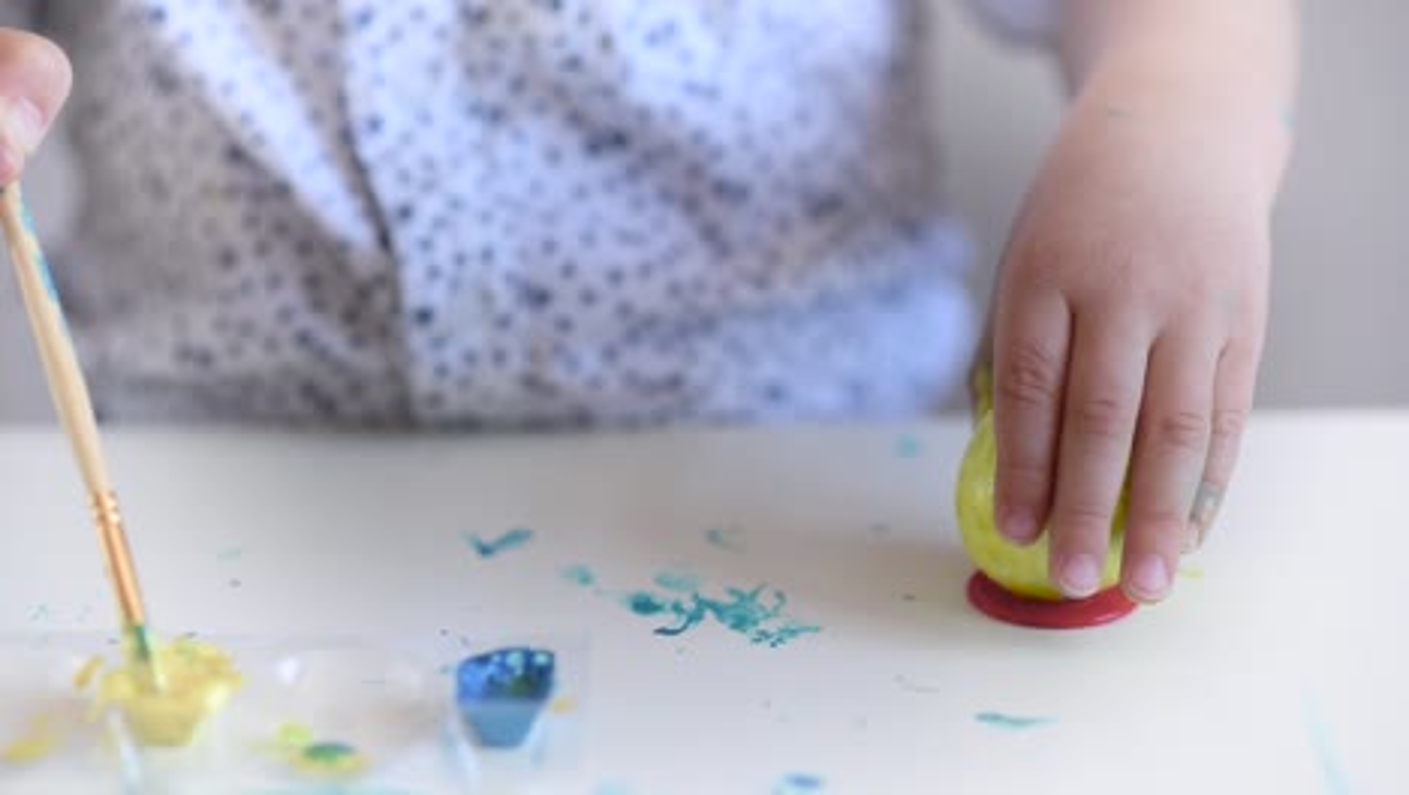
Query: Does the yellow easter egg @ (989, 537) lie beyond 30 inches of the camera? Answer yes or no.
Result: No.
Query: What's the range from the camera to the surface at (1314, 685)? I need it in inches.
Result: 20.2
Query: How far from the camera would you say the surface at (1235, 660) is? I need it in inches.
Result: 20.6
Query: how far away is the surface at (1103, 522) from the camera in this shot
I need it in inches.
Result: 20.7
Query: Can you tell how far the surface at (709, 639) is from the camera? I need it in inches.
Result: 21.1
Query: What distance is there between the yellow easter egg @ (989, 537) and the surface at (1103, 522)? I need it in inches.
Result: 1.1
